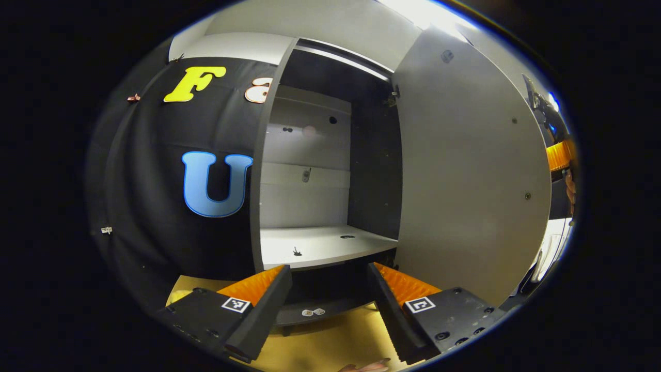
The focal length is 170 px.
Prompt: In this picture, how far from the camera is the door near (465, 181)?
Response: approx. 25.6 cm

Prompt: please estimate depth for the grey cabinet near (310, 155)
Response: approx. 61.1 cm

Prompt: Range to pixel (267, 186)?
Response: approx. 53.9 cm

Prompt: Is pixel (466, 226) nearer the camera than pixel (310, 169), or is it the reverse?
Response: pixel (466, 226)

